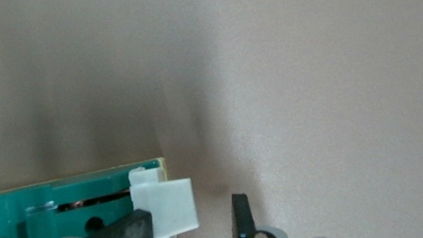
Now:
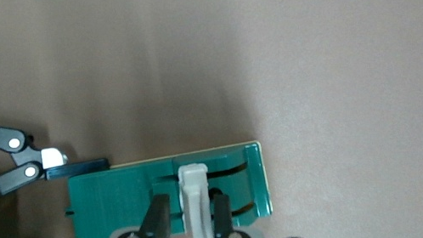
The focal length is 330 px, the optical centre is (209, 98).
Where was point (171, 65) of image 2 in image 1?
[64, 72]
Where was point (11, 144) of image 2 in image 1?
out of view
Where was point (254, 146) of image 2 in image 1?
[154, 164]
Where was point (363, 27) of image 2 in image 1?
[279, 30]
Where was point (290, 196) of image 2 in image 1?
[201, 221]
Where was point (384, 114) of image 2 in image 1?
[303, 124]
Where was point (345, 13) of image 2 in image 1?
[260, 15]
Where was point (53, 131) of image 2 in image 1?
out of view
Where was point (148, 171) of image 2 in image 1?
[21, 199]
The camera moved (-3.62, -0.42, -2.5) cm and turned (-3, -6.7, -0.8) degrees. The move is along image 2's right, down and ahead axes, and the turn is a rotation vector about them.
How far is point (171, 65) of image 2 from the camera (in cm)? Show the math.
In image 1: (64, 72)
Lens distortion: small
Without the rotation = (64, 72) rotated by (3, 6.7, 0.8) degrees = (108, 54)
Parallax in x = 108 - 171 = -63 px
Pixels from centre = 108 - 209 = -101 px
Depth = (focal length * move right - pixels from centre * move ahead) / parallax = (330 * (-3.62) - (-101) * (-2.5)) / (-63) = (-1194.6 - 252.5) / (-63) = -1447.1 / (-63) = 23.0 cm
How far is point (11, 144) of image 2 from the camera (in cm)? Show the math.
In image 1: out of view, so can't triangulate
Estimated depth: about 18.8 cm
